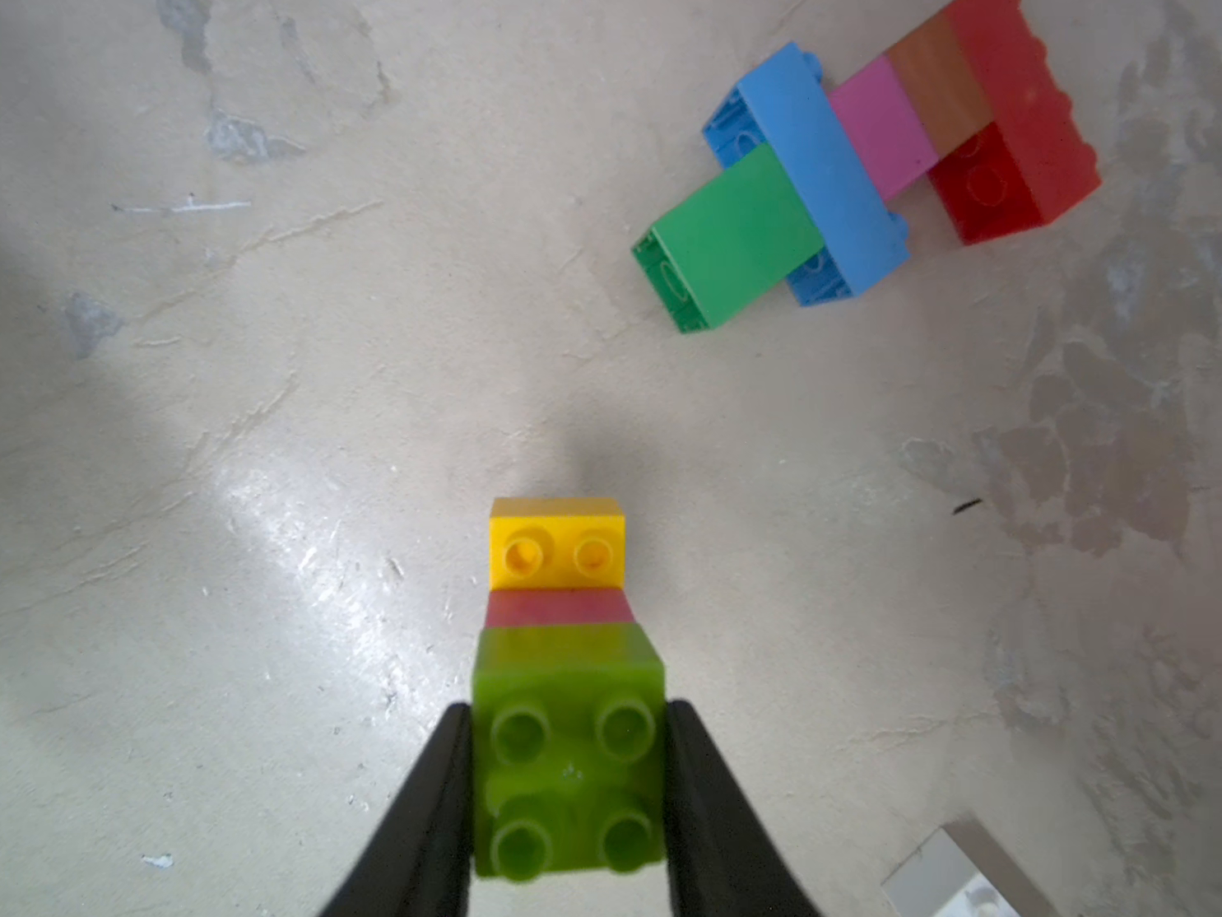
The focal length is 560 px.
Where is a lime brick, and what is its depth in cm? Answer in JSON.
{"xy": [568, 775], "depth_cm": 8.3}
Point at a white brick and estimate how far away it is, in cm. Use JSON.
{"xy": [961, 886], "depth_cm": 19.7}
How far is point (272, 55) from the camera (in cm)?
16.8
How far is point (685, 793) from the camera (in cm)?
7.6
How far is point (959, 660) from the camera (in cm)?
20.7
